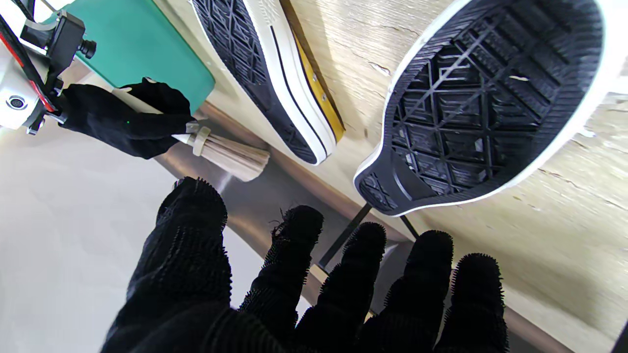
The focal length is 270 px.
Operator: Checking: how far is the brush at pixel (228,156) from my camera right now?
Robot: 31.1 centimetres
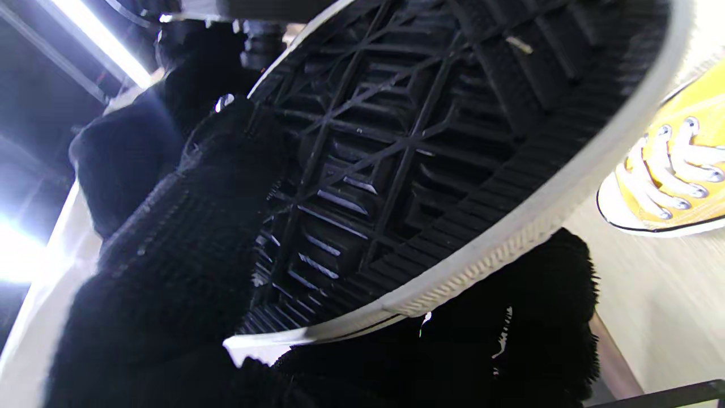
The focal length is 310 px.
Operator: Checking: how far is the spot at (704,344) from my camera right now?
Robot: 24.5 centimetres
